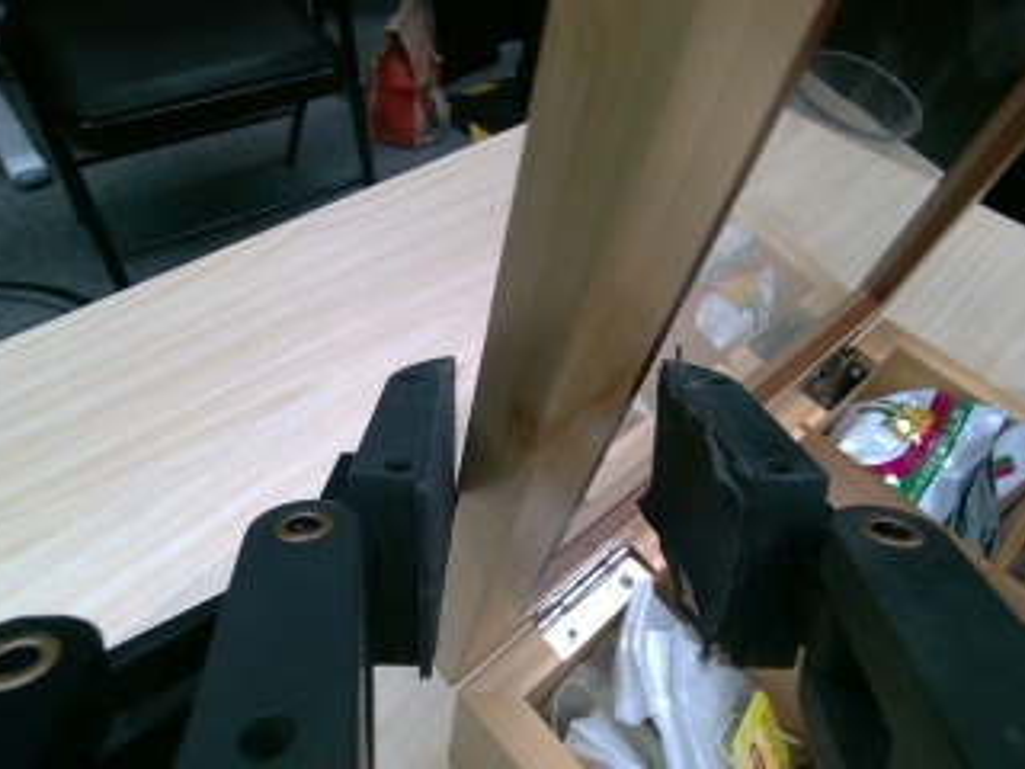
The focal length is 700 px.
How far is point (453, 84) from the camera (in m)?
1.707
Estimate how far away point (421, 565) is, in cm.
7.8
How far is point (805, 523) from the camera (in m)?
0.076
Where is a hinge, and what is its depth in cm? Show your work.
Position in the image: (571, 616)
Edge pixels: (575, 578), (609, 616)
Apparent size = √((609 − 575)² + (616 − 578)²) = 51 px
Actual size ≈ 1.4 cm
Distance = focal length × actual size ÷ apparent size = 700 × 1.4 ÷ 51 = 19.2 cm
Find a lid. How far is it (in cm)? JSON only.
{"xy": [632, 110], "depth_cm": 5.9}
